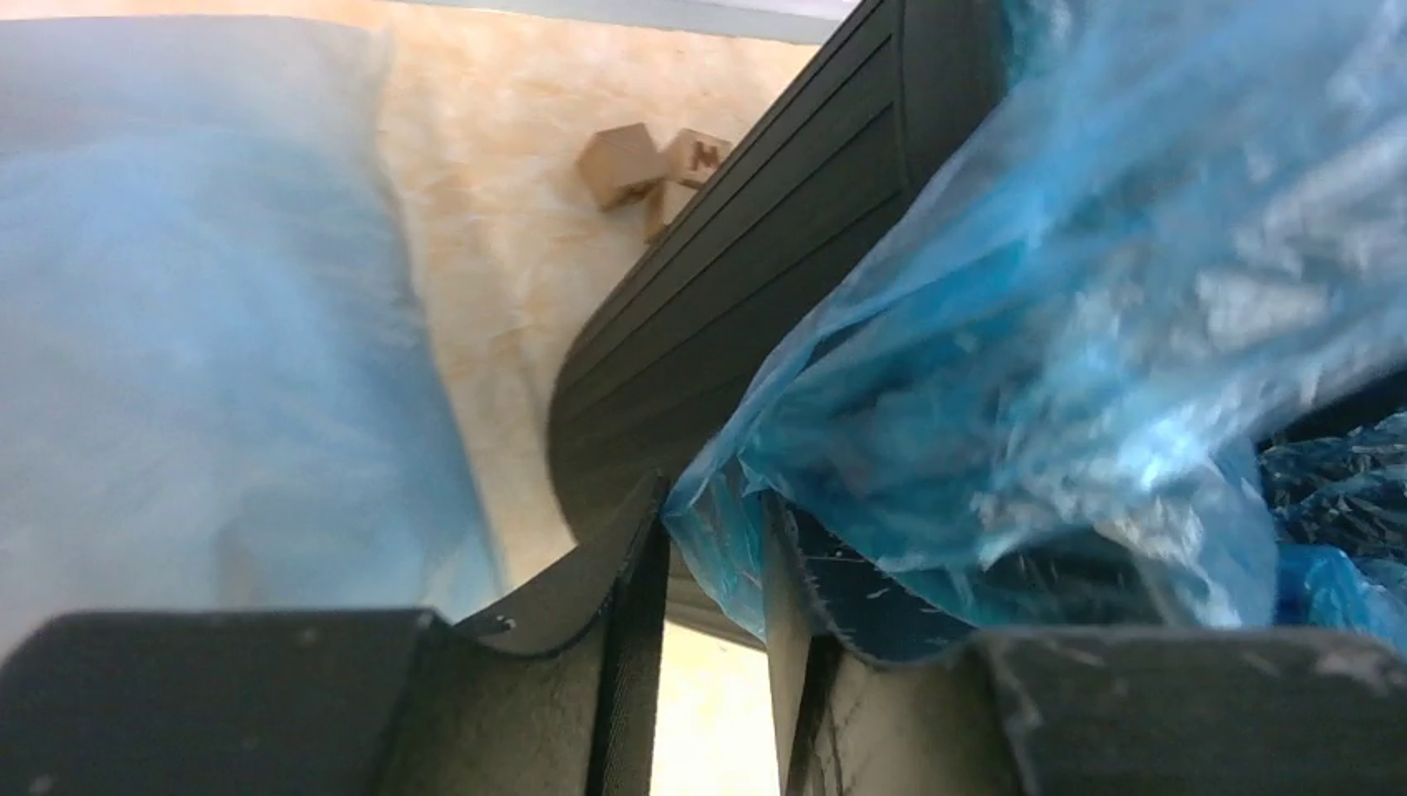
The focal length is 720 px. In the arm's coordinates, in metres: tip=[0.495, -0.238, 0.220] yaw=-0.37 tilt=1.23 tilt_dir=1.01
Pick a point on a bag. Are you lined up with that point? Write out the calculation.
Bag: at (1061, 314)
Where the gripper would land, going straight down: (715, 491)
Error right in the picture ≈ 0.024 m
Error up in the picture ≈ 0.019 m
Picture right, in the arm's axes = (cos(yaw), sin(yaw)) = (cos(-0.37), sin(-0.37)) = (0.932, -0.362)
Picture up, in the arm's axes = (-sin(yaw), cos(yaw)) = (0.362, 0.932)
Move = error right × picture right + error up × picture up = 0.024 × (0.932, -0.362) + 0.019 × (0.362, 0.932) = (0.029, 0.009) m
Goal = tip + move = (0.495, -0.238) + (0.029, 0.009) = (0.524, -0.229) m
Length of the move = √(0.029² + 0.009²) = 0.030 m
Lined up (within 0.02 m)? 0.030 ≥ 0.02, so no
